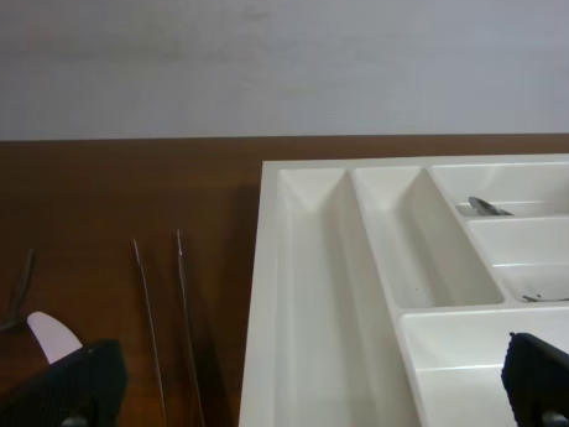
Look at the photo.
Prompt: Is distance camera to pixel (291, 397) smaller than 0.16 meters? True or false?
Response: False

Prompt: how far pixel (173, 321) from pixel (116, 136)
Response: 0.407 meters

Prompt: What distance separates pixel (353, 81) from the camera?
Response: 0.571 meters

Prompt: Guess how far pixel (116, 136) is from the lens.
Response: 0.632 meters

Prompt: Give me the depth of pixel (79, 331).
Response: 0.317 meters

